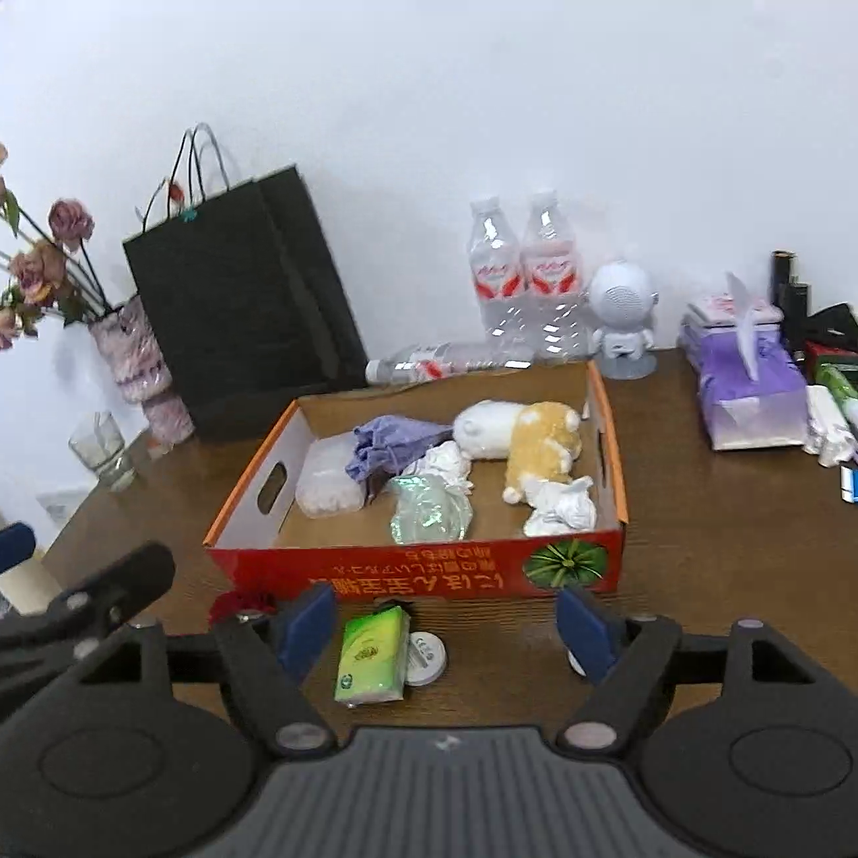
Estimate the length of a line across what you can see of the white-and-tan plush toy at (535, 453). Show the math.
Actual size ≈ 5.7 cm
Edge pixels: (509, 449), (575, 459)
Size in the image = √((575 − 509)² + (459 − 449)²) = 67 px
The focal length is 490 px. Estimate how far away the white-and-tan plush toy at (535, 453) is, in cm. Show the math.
Distance = focal length × actual size / size in the image = 490 × 5.7 / 67 = 41.7 cm
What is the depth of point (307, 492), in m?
0.454
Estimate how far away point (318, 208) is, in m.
0.538
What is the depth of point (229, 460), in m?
0.609
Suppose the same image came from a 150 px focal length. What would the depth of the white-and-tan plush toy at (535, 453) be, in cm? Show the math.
Distance = focal length × actual size / size in the image = 150 × 5.7 / 67 = 12.8 cm
